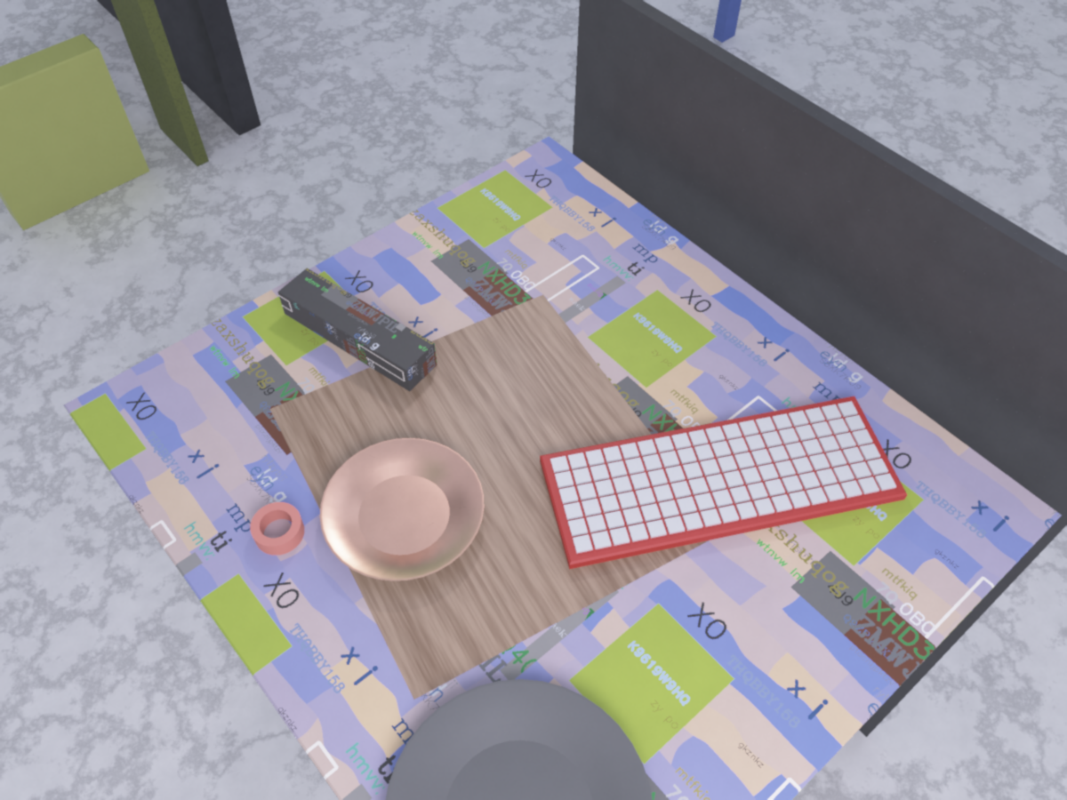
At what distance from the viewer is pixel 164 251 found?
239.1 centimetres

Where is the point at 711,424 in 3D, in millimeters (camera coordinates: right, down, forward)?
(192, 26, 1021)

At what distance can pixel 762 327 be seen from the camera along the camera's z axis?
1121mm

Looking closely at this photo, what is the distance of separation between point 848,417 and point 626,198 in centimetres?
42.7

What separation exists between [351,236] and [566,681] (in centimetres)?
176.7

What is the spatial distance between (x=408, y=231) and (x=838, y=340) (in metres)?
0.561

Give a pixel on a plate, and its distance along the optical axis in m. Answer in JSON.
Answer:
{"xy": [402, 509], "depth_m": 0.969}

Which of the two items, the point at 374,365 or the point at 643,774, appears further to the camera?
the point at 374,365

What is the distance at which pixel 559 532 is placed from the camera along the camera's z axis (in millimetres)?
951

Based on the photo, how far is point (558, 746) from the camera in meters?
0.828

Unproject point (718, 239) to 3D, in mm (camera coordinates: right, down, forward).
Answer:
(246, -213, 1256)

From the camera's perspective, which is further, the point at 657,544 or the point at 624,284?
the point at 624,284

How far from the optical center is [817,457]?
0.992 metres

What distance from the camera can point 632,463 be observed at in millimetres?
987

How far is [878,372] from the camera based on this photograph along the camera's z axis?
1.155 m

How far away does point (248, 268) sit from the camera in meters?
2.355

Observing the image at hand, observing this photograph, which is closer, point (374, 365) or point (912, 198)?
point (912, 198)

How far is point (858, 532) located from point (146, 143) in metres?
2.352
